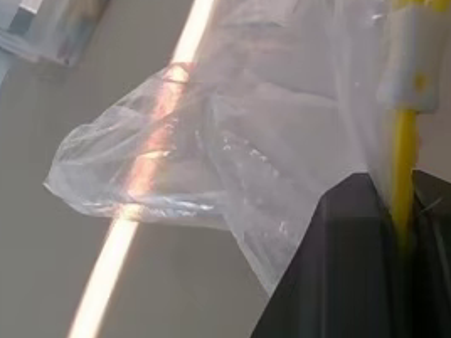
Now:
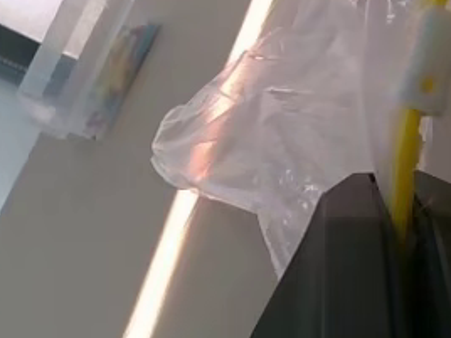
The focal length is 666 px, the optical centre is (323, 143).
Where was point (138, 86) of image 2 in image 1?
[111, 12]
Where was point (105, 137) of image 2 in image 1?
[78, 61]
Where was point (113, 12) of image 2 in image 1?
out of view
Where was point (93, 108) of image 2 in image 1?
[64, 35]
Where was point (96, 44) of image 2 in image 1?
out of view
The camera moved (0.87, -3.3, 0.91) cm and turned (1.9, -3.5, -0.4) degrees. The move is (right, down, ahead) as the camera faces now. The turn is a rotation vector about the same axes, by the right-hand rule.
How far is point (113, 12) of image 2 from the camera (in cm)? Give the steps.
In image 1: out of view, so can't triangulate
Depth by eye: about 40.7 cm
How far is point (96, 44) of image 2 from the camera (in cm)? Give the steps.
In image 1: out of view, so can't triangulate
Depth by eye: about 40.8 cm
